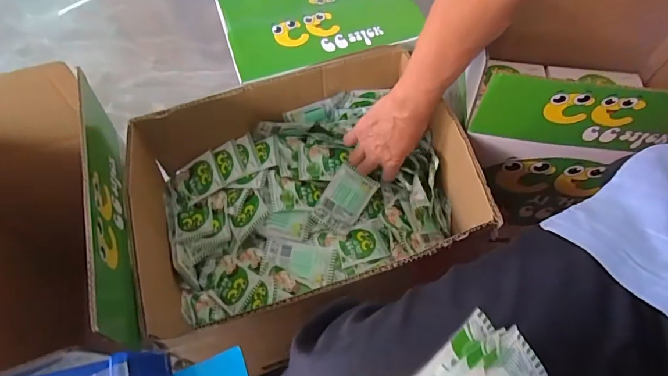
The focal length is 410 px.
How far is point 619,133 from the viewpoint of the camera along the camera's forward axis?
488 millimetres

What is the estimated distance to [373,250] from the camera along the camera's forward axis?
0.60 meters

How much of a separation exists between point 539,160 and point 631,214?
21.3 centimetres

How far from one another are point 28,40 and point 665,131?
153.9 centimetres

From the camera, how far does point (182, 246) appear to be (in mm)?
629

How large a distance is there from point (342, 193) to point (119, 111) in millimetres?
698

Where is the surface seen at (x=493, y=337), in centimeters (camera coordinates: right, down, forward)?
(9.0, 8.4, 22.9)

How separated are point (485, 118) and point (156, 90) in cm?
90.6

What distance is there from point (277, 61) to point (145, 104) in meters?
0.64

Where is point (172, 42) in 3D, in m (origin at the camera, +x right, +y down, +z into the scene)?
(-0.460, -0.413, 1.181)

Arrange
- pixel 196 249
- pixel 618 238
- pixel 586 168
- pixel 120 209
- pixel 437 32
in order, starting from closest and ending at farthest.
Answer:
1. pixel 618 238
2. pixel 437 32
3. pixel 120 209
4. pixel 586 168
5. pixel 196 249

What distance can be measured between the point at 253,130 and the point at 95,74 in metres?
0.73

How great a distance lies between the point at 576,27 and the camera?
637 millimetres

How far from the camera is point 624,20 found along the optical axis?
615 mm

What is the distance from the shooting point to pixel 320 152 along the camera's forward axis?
0.65 meters

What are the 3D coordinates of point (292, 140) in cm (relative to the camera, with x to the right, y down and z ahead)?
(-6.8, -7.6, 66.5)

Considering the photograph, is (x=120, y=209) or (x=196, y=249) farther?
(x=196, y=249)

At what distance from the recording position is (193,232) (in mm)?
626

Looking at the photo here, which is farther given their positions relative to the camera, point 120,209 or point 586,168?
point 586,168

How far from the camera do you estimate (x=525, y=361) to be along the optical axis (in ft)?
0.71

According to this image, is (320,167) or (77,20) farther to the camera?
(77,20)

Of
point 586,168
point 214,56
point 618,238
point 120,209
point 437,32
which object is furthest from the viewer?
point 214,56

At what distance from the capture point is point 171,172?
0.67 meters
